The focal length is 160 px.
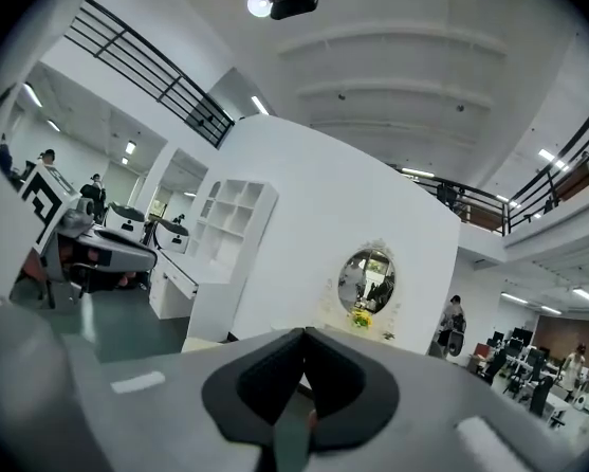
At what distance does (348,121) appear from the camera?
172.03 inches

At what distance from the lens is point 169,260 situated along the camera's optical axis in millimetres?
1506

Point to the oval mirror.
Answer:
(366, 279)

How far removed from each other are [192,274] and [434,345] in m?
3.155

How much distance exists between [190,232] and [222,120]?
2836mm

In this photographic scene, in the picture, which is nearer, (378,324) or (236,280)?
(378,324)

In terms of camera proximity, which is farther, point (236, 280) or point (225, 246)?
point (225, 246)

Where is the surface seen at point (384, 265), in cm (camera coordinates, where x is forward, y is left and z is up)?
(118.0, -73.9, -23.3)

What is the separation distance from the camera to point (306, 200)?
1720mm

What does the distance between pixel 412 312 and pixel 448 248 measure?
24.69 inches

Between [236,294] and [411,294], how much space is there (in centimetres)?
174.8

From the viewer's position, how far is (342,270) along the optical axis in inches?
50.96

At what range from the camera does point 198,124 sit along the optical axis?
2894 mm

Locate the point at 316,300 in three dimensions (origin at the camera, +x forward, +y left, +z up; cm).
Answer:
(135.5, -19.8, -57.7)

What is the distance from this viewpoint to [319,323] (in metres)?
1.150

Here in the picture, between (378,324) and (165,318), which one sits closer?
(378,324)

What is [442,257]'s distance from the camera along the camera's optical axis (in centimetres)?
100.1

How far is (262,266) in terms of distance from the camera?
5.751 feet
